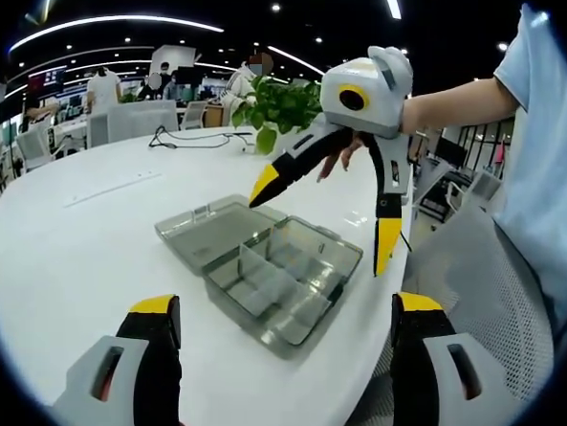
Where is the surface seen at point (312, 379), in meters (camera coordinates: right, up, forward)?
(0.026, -0.151, 0.135)

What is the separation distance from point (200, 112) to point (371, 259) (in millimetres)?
2966

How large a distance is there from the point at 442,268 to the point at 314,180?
0.417 meters

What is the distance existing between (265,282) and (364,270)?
152mm

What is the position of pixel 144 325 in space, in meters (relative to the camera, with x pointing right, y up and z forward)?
(-0.062, -0.051, 0.064)

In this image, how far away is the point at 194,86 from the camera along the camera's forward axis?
9.628 ft

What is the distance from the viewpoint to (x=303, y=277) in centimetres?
25.1

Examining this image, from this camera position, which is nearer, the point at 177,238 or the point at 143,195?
the point at 177,238

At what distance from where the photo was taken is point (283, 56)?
4.157 metres

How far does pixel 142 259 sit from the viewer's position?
0.215 metres

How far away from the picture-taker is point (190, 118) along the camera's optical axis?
7.728ft

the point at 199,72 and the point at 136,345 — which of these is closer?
the point at 136,345

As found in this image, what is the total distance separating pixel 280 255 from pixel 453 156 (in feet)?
12.781

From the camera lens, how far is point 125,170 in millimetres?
431

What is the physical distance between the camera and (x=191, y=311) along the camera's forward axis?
17.7cm

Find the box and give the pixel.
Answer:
(279, 284)

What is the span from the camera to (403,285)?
0.941 ft

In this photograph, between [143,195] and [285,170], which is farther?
[143,195]
